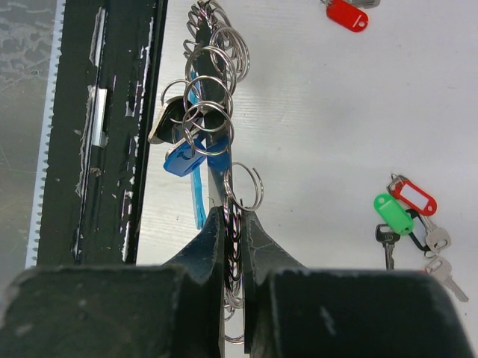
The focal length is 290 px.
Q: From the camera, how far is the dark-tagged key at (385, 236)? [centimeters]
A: 30.8 cm
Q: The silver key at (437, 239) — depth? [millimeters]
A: 300 mm
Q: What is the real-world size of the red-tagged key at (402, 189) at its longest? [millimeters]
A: 53 mm
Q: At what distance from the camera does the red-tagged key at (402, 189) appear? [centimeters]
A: 30.3 cm
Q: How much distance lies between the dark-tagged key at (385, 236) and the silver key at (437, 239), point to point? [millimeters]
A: 51 mm
